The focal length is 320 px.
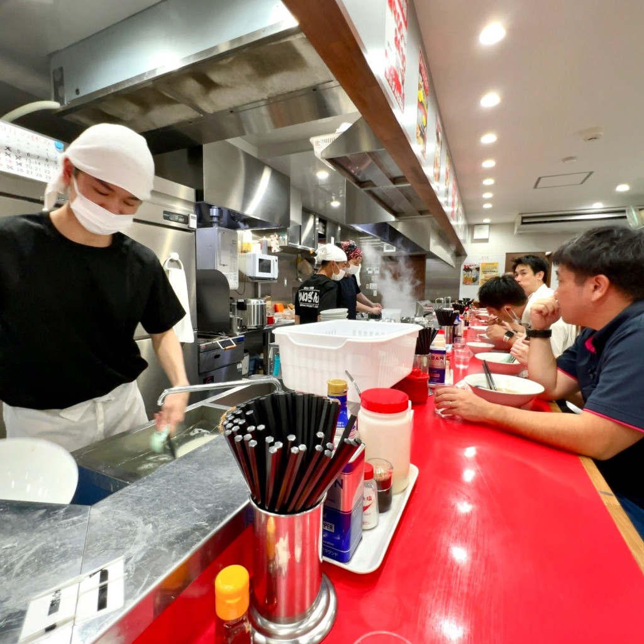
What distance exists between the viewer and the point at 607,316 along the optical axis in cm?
128

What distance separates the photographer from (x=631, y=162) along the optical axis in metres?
4.04

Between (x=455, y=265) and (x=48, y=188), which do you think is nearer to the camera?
(x=48, y=188)

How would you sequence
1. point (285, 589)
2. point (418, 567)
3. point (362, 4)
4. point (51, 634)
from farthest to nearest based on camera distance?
point (362, 4) → point (418, 567) → point (285, 589) → point (51, 634)

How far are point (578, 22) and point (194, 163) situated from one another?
3133 millimetres

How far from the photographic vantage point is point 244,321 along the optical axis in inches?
155

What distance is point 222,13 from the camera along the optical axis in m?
1.62

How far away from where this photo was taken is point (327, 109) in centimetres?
216

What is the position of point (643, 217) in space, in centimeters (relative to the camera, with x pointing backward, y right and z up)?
(-530, 524, 171)

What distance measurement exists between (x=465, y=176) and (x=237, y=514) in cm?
515

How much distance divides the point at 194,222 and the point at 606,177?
549cm

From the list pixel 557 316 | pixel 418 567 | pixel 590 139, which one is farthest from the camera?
pixel 590 139

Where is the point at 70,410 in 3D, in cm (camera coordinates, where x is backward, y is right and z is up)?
(-125, -97, -34)

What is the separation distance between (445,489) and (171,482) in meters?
0.67

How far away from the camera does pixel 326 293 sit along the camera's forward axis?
3.41 meters

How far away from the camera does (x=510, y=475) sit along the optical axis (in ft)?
3.03

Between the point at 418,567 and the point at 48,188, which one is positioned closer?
the point at 418,567

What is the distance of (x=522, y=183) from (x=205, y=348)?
5100 millimetres

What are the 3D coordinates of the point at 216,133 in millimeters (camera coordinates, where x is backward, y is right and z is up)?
(-2682, -875, 1561)

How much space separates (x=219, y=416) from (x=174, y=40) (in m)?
2.00

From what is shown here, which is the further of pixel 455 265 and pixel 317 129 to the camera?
pixel 455 265

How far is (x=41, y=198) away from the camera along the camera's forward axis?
2010mm

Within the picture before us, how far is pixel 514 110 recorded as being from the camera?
2.85m
